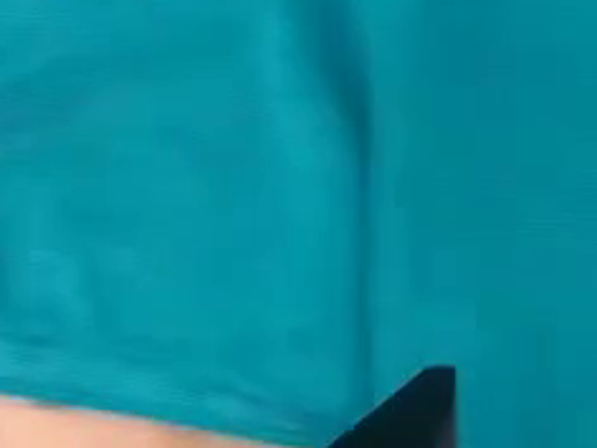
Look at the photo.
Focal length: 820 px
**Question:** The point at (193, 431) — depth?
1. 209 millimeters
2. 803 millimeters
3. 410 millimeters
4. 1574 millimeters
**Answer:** 1. 209 millimeters

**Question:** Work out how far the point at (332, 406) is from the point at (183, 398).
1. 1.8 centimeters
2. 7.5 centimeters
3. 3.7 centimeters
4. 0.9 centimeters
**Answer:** 3. 3.7 centimeters

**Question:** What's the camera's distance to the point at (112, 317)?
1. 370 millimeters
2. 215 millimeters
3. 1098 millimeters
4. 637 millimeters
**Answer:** 2. 215 millimeters

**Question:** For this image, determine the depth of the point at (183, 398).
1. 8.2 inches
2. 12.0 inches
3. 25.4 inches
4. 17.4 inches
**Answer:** 1. 8.2 inches

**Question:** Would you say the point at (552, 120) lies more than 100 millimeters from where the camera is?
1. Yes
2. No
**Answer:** 1. Yes

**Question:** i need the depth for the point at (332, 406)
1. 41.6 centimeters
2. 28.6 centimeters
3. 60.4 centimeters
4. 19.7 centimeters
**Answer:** 4. 19.7 centimeters

